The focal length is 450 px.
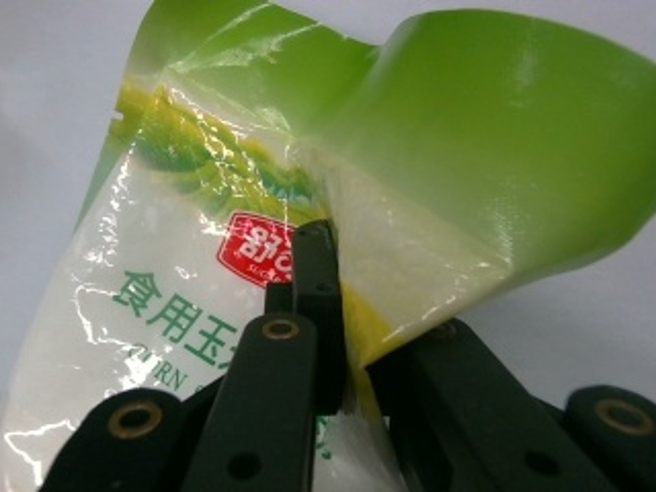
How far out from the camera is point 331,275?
87 millimetres

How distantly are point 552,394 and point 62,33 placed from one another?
262 mm

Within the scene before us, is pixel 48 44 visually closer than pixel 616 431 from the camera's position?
No

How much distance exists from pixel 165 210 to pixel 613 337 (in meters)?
0.14

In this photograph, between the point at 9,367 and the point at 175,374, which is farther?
the point at 9,367

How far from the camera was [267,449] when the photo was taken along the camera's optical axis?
0.05m

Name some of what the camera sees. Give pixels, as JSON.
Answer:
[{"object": "bag", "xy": [447, 206]}]

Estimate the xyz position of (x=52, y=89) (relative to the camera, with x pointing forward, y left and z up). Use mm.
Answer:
(206, 132, 75)

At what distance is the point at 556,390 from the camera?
0.12m

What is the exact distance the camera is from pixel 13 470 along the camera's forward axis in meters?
0.14

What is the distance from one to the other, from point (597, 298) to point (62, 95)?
0.754 feet

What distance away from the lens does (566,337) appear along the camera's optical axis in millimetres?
123

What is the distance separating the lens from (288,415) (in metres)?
0.06

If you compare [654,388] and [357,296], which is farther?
[654,388]

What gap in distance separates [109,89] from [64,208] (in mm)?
58

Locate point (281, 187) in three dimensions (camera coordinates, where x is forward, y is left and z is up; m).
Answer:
(0.144, 0.015, 0.019)

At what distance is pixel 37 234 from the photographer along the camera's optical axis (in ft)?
0.59

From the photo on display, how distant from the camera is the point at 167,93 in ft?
0.55
